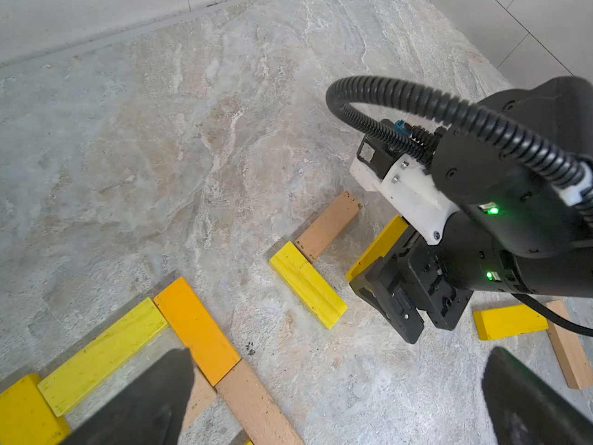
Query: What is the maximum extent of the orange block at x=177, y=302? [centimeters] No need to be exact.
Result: I make the orange block at x=177, y=302 about 9 cm.
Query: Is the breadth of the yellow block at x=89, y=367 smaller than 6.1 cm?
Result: Yes
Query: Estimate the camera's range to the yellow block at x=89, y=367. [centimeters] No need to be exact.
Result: 24 cm.
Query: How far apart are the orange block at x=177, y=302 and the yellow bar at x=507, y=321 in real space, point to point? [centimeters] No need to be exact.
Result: About 35 cm apart.
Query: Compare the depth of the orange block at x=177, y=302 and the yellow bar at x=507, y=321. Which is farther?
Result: The farther one is the yellow bar.
